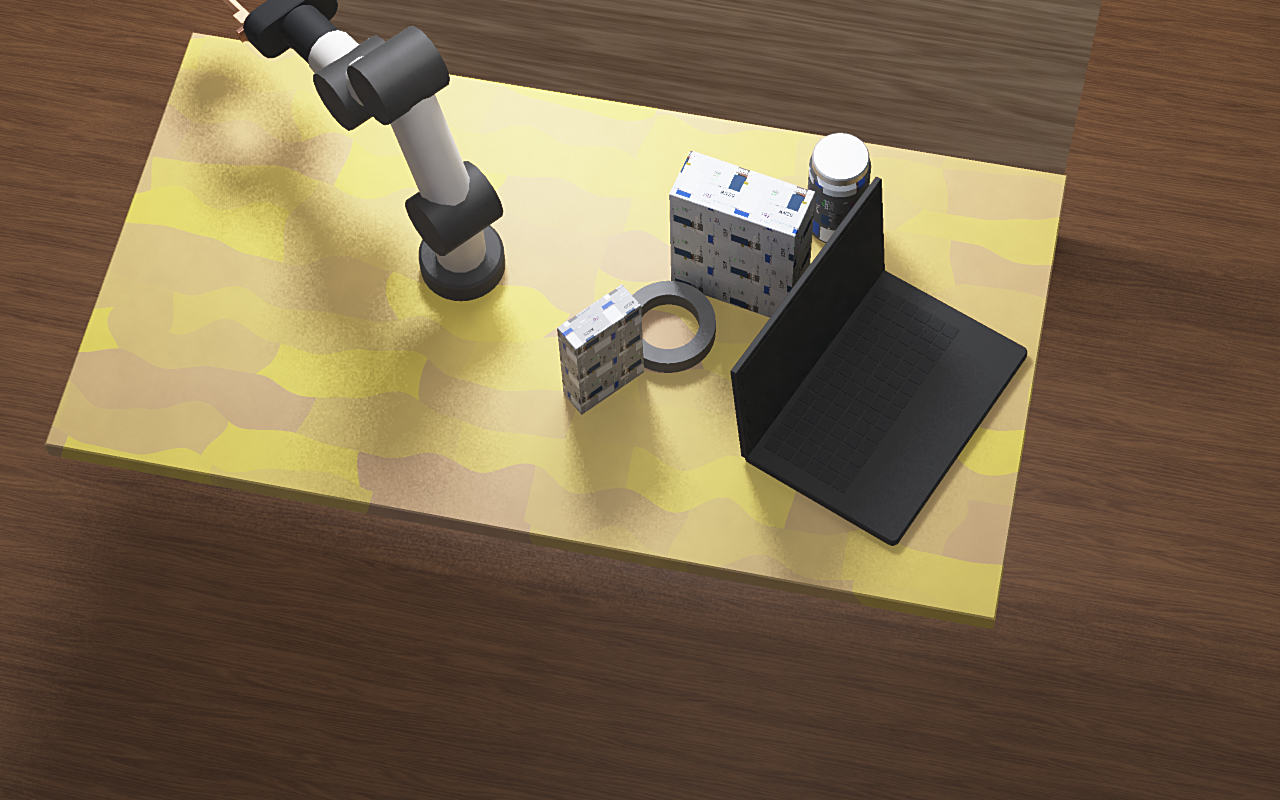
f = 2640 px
### I'm trying to tell which is farther from the camera, point column 1209, row 41 or point column 339, row 100.
The more distant is point column 1209, row 41.

### Please report how much more distance separates the camera from point column 1028, row 453 than from the box located at column 738, row 233.
Point column 1028, row 453 is farther by 83cm.

### How much distance separates the camera from the jar located at column 837, row 180?
Around 313cm.

### Along the viewing direction, how far away is point column 920, row 503?
307cm, roughly.

